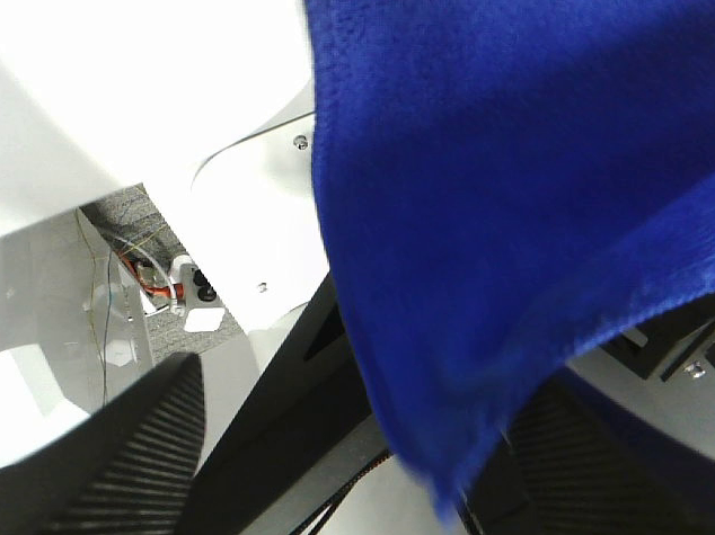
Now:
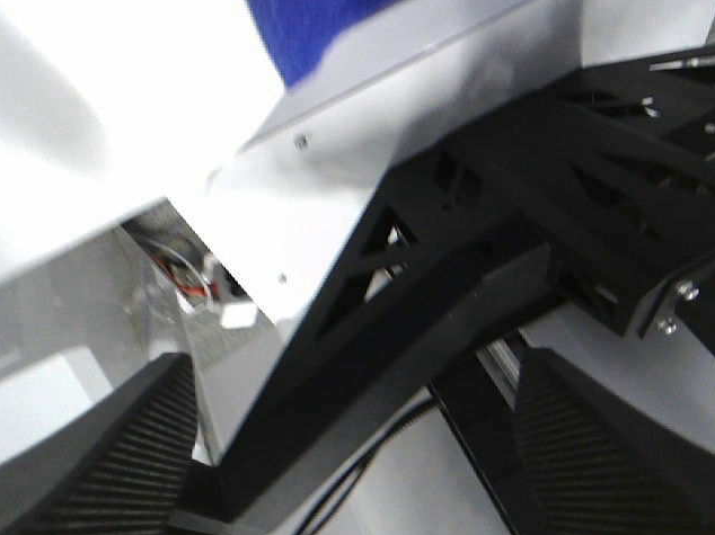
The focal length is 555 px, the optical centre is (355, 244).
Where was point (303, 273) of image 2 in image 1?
[286, 282]
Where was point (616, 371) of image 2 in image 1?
hidden
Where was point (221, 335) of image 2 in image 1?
[183, 339]
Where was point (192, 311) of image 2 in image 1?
[154, 312]
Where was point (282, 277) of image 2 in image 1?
[262, 285]
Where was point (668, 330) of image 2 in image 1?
[695, 374]
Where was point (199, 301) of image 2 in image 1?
[162, 302]
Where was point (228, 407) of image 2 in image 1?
hidden
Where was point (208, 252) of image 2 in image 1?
[180, 253]
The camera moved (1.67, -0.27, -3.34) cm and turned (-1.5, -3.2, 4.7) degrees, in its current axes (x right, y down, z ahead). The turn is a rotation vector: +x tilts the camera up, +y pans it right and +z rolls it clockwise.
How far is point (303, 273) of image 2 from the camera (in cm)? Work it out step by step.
Match in image 1: (286, 282)
Lens distortion: small
Without the rotation = (286, 282) rotated by (1.5, 3.2, -4.7) degrees = (320, 271)
Parallax in x = 320 - 303 = 17 px
Pixels from centre = 320 - 355 = -35 px
Depth = (focal length · move right - pixels from centre · move ahead) / parallax = (555 · 1.67 - (-35) · (-3.34)) / 17 = (926.85 - 116.9) / 17 = 809.95 / 17 = 47.6 cm
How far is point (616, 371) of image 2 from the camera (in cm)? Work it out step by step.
Match in image 1: hidden, so can't triangulate
Depth ≈ 35.4 cm
